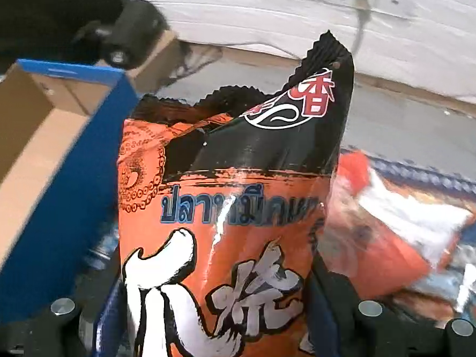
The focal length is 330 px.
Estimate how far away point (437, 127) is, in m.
0.782
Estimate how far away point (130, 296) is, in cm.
8.4
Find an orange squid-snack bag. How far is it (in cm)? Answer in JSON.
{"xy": [230, 244], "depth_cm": 7.9}
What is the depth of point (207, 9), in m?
0.913
